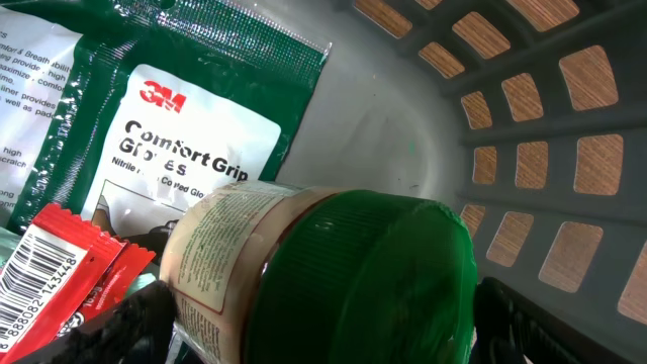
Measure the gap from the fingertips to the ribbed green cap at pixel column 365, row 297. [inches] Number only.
1.3

